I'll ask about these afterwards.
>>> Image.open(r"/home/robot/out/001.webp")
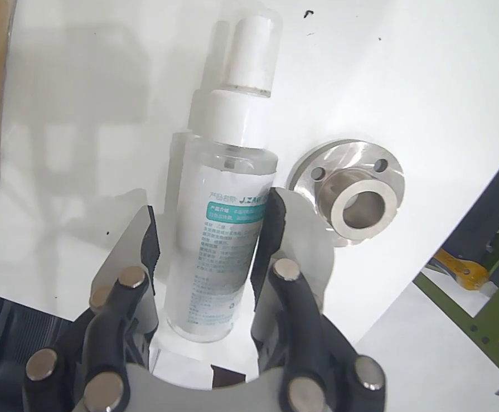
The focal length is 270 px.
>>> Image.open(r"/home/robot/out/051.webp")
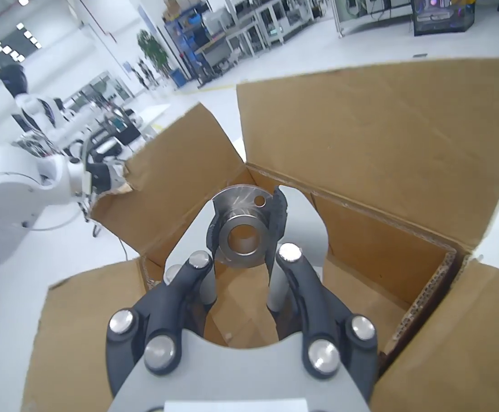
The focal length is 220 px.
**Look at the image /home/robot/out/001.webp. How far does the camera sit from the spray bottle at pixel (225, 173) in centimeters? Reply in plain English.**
Measured from the camera, the spray bottle at pixel (225, 173) is 9.7 centimeters away.

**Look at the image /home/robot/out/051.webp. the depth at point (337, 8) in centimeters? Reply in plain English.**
The depth of point (337, 8) is 280.6 centimeters.

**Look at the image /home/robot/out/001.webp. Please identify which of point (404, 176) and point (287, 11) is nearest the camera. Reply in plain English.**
Of the two, point (404, 176) and point (287, 11), the one nearest the camera is point (287, 11).

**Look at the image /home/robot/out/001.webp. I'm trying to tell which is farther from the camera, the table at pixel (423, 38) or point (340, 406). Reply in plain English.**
From the camera's viewpoint, the farther of the table at pixel (423, 38) and point (340, 406) is the table at pixel (423, 38).

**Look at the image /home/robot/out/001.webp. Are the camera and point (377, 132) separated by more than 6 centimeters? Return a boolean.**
true

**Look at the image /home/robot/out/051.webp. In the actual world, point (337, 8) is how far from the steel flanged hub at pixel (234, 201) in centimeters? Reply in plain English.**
The 3D distance between point (337, 8) and the steel flanged hub at pixel (234, 201) comes to 396.1 centimeters.

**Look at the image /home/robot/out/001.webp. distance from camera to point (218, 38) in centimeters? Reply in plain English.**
The estimated depth of point (218, 38) from the camera is 11.6 centimeters.

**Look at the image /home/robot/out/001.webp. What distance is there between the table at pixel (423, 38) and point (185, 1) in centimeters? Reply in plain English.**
The segment joining the table at pixel (423, 38) and point (185, 1) has a length of 10.6 centimeters.

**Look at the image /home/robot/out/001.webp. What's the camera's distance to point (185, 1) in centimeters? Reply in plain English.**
From where the picture was taken, point (185, 1) is about 10.9 centimeters away.

